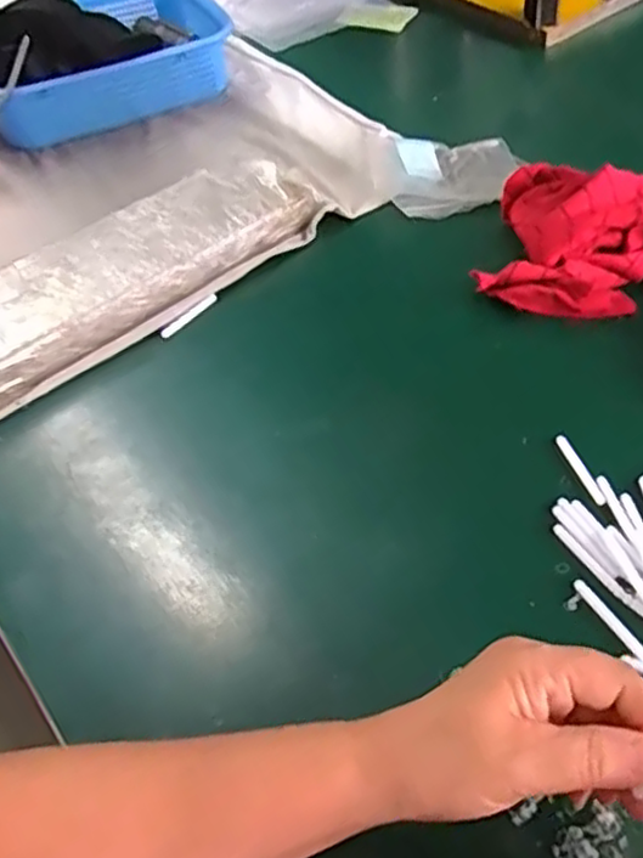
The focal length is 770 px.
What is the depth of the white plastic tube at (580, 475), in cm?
52.5
